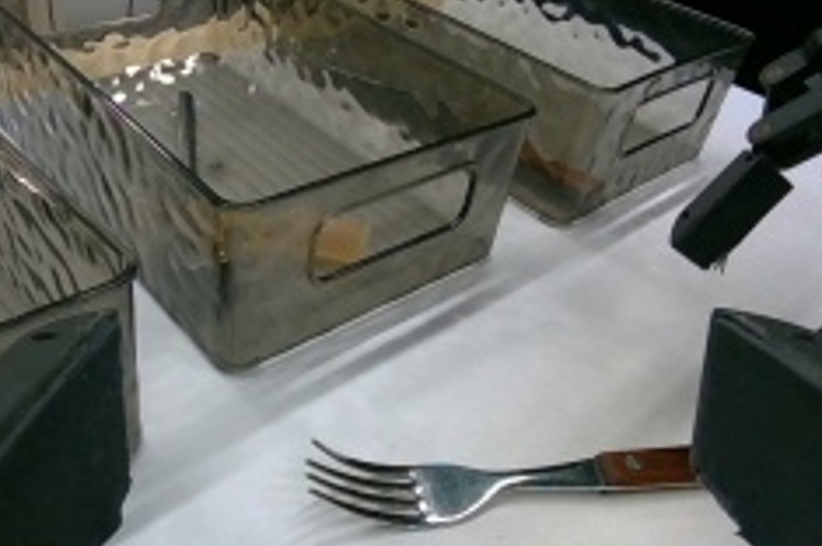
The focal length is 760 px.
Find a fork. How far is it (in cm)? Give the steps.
Position in the image: (407, 495)
Opposite edges: (312, 484), (680, 487)
Span in pixels = sqrt((680 - 312)^2 + (487 - 484)^2) = 368 px
Actual span ≈ 12.8 cm
Distance = focal length * actual span / span in pixels = 760 * 12.8 / 368 = 26.4 cm
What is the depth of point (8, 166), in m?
0.254
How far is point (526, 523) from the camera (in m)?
0.249
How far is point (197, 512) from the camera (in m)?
0.238
